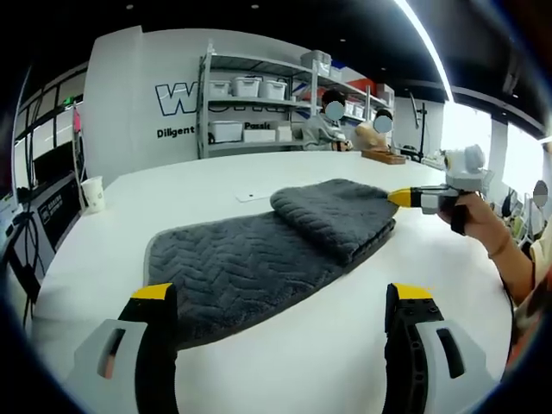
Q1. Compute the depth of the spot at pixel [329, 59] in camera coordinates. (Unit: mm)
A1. About 2208 millimeters.

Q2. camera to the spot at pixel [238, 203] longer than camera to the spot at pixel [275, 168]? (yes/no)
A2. No

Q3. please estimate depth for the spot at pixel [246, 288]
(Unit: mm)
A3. Approximately 167 millimeters.

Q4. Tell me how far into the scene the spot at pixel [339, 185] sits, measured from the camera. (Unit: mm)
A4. Looks like 338 millimeters.

